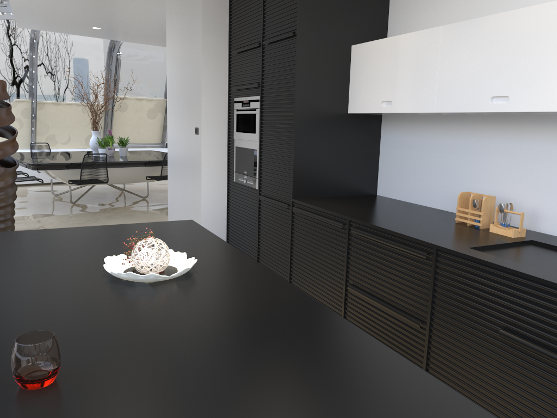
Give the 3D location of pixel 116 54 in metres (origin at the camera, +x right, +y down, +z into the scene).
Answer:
(-3.44, -3.27, 10.24)

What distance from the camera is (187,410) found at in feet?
3.17

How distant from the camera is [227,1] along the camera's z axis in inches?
184

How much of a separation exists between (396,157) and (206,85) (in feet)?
6.62

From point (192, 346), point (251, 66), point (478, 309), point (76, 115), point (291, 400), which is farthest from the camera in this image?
point (76, 115)

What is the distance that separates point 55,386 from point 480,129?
2.87 metres

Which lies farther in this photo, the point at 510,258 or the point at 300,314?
the point at 510,258

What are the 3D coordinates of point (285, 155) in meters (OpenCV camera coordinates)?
(0.05, -0.42, 3.82)

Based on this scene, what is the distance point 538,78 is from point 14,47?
977cm

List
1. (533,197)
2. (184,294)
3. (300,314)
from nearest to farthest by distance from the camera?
(300,314)
(184,294)
(533,197)

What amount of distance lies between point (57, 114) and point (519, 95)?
994cm

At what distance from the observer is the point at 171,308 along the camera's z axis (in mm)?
1488

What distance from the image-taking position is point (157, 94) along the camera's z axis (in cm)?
1156

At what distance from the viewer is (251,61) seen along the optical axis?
4283mm

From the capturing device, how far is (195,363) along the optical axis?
1153 millimetres

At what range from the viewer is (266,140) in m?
4.09

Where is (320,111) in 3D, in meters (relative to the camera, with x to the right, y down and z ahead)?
(0.32, -0.75, 3.71)

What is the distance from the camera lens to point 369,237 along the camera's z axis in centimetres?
286

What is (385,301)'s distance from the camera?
2792 millimetres

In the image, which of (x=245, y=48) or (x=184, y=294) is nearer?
(x=184, y=294)

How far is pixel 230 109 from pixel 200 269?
3.17 m

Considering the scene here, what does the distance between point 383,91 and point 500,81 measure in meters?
0.98

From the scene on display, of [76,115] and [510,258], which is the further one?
[76,115]
